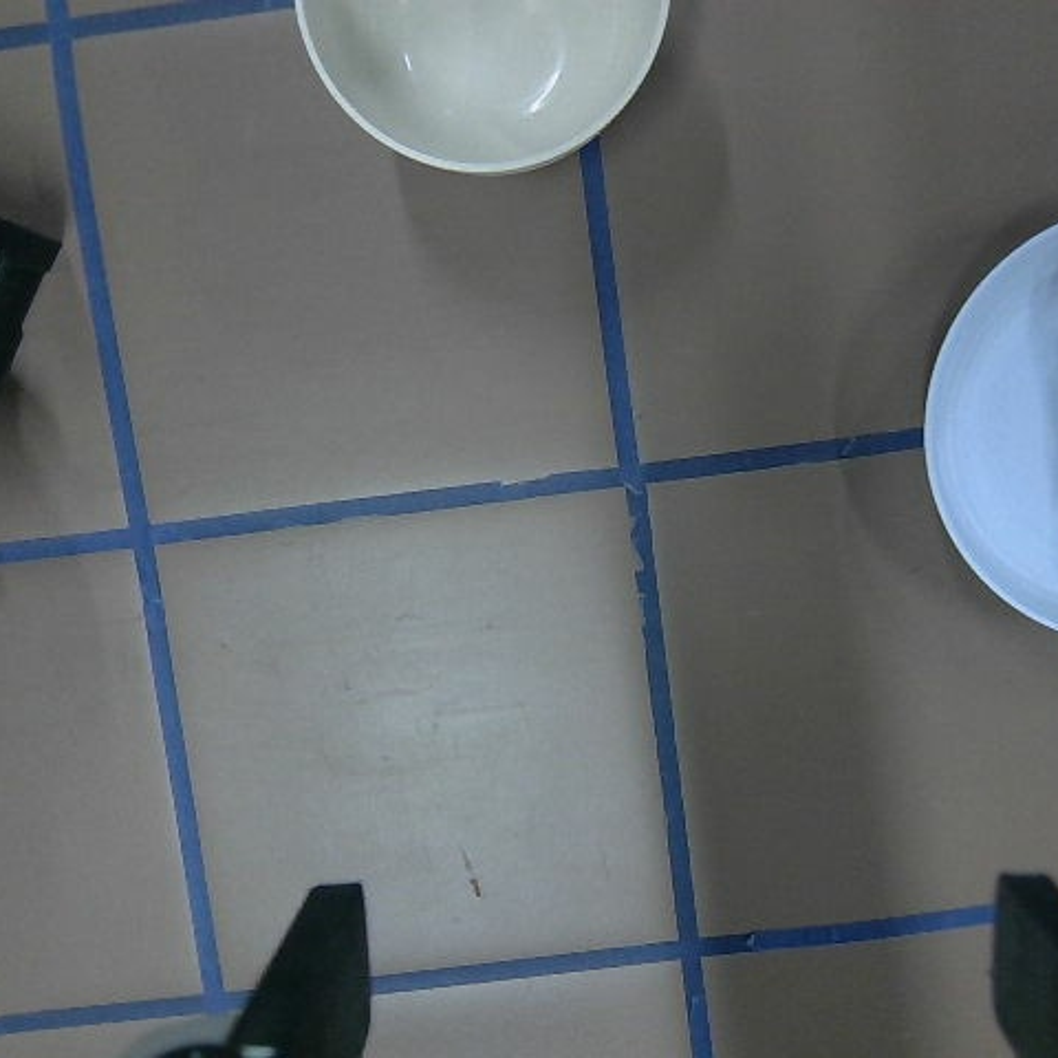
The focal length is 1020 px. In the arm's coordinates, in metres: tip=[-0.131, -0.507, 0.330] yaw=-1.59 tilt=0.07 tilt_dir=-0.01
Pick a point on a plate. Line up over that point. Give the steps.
Plate: pixel (1017, 419)
Where the gripper would land: (626, 619)
Error right in the picture ≈ 0.186 m
Error up in the picture ≈ 0.094 m
Picture right, in the arm's axes = (cos(yaw), sin(yaw)) = (cos(-1.59), sin(-1.59)) = (-0.019, -1.000)
Picture up, in the arm's axes = (-sin(yaw), cos(yaw)) = (1.000, -0.019)
Move = error right · picture right + error up · picture up = 0.186 · (-0.019, -1.000) + 0.094 · (1.000, -0.019) = (0.090, -0.188) m
Target = tip + move = (-0.131, -0.507) + (0.090, -0.188) = (-0.041, -0.695) m
Length of the move = √(0.090² + (-0.188)²) = 0.208 m
Lined up before the move (within 0.02 m)? 0.208 ≥ 0.02, so no
